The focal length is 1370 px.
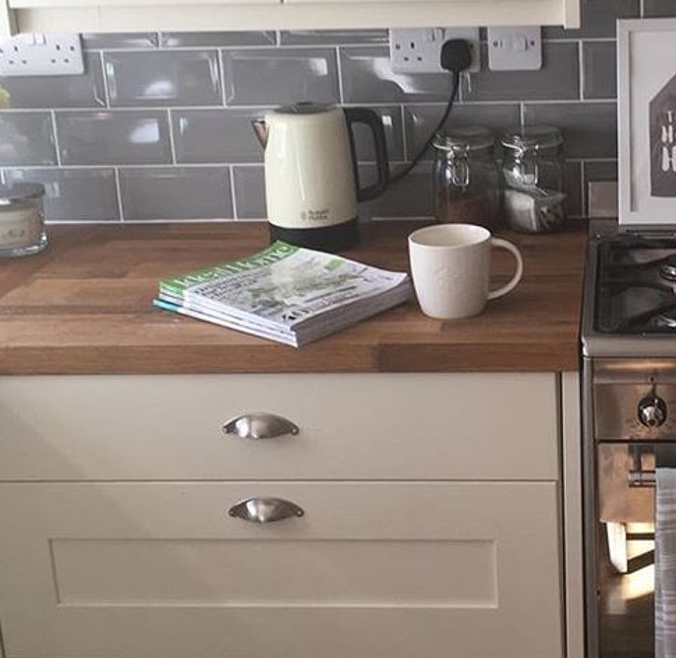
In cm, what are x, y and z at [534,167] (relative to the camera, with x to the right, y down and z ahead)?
(32, -26, 220)

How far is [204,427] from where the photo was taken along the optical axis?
1864 millimetres

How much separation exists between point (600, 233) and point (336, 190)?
0.43 meters

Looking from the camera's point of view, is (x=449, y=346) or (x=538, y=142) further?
(x=538, y=142)

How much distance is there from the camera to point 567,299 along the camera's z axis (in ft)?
6.20

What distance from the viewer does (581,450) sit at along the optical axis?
1.80 meters

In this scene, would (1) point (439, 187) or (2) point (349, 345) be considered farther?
(1) point (439, 187)

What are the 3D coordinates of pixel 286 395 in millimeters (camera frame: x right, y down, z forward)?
(-68, 88, 1830)

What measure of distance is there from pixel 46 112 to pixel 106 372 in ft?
2.42

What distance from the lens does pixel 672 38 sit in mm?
2173

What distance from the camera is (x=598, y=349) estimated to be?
173cm

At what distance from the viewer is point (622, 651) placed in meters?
1.88

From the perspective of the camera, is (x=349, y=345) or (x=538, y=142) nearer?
(x=349, y=345)

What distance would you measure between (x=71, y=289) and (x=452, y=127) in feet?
2.27

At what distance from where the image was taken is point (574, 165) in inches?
90.0

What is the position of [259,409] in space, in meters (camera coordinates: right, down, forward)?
(-0.10, 0.11, 1.84)

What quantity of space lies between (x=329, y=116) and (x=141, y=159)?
0.46 metres

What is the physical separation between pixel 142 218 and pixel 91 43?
313mm

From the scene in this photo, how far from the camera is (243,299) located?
1882mm

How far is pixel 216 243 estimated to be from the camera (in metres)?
2.28

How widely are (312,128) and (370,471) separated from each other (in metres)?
0.55
